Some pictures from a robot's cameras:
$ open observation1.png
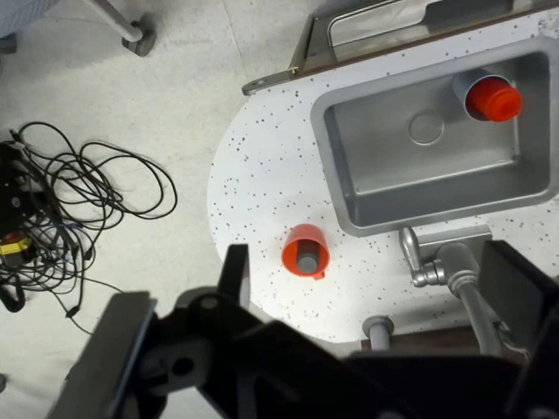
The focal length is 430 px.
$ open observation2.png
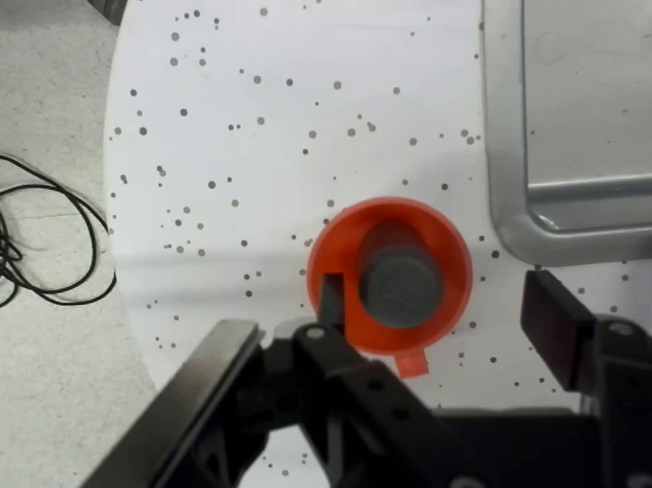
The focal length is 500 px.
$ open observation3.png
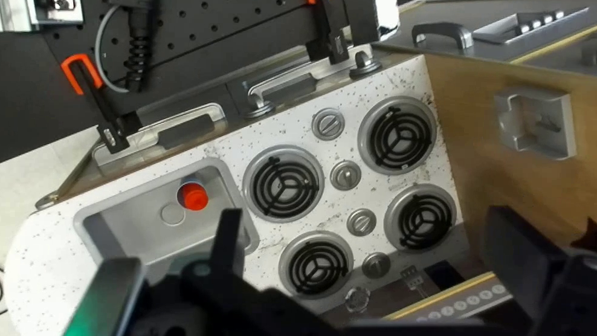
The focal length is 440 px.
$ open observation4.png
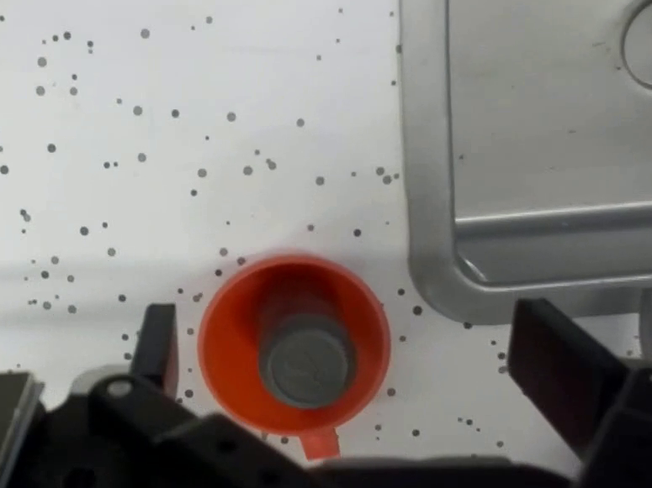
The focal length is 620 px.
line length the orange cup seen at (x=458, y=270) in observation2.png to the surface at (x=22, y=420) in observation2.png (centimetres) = 102
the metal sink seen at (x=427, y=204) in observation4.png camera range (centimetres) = 22
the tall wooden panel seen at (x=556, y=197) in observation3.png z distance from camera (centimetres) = 51
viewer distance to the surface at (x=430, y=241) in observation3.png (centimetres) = 79
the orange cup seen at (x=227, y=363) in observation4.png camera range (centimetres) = 19
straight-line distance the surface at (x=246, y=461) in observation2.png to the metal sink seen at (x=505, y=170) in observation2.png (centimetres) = 15
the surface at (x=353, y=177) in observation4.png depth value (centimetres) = 22
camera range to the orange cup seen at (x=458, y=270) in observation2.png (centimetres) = 17
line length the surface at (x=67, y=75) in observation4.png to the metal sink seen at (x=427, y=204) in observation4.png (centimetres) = 13
